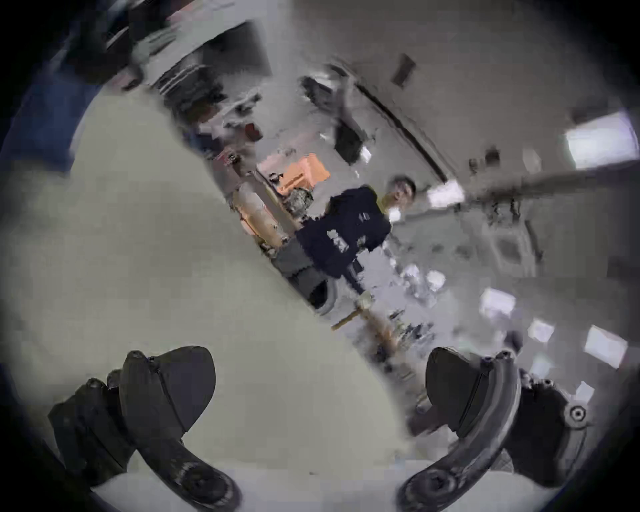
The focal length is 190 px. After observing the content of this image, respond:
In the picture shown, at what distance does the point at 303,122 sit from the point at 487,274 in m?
7.639

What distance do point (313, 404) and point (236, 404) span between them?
18.6 centimetres

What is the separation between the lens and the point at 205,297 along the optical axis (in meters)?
0.357

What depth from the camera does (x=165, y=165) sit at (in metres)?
0.543

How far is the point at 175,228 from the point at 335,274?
101.0 centimetres

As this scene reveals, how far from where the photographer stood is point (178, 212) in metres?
0.471

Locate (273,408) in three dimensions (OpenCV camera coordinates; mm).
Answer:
(-84, 272, 262)

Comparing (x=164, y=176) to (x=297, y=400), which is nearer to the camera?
(x=297, y=400)

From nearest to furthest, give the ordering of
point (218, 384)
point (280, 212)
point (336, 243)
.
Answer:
point (218, 384) < point (336, 243) < point (280, 212)

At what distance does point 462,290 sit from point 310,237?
18.908 ft

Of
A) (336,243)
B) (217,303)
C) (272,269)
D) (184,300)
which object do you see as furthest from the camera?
(336,243)

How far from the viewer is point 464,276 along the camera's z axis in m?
4.718

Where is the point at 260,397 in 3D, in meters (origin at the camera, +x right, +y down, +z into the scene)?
(-0.106, 0.251, 0.266)

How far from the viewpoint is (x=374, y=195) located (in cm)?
123.9

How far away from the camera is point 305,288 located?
4.048 feet

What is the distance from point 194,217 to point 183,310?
387mm

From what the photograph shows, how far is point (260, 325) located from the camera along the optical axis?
444mm

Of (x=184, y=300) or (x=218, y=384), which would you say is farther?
(x=184, y=300)

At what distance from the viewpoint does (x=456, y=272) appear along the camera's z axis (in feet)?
15.714

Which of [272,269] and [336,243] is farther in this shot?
[336,243]

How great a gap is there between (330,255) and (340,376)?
78.2cm

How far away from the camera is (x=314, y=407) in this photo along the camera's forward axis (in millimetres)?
325

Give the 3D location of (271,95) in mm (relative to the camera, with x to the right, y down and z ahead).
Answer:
(-1400, -4615, 4039)
